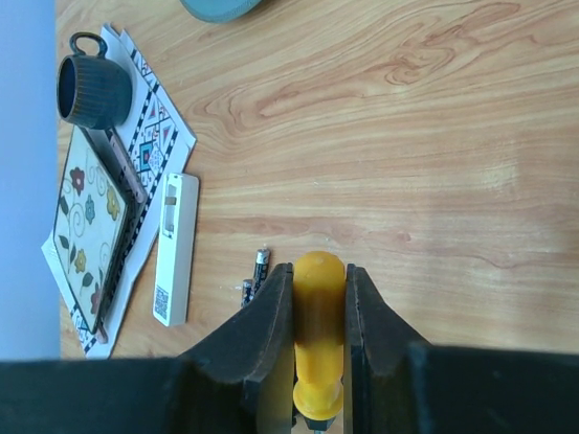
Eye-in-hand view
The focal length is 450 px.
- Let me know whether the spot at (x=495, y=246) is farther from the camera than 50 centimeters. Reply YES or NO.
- NO
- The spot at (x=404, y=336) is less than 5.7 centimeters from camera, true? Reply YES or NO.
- NO
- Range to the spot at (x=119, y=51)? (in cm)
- Along the camera's viewing axis, the spot at (x=119, y=51) is 57.2 centimeters out.
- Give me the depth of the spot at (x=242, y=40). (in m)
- The spot at (x=242, y=40) is at a depth of 0.384 meters.
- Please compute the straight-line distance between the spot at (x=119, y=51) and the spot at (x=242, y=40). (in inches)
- The 3D distance between the spot at (x=119, y=51) and the spot at (x=242, y=40) comes to 10.2 inches.
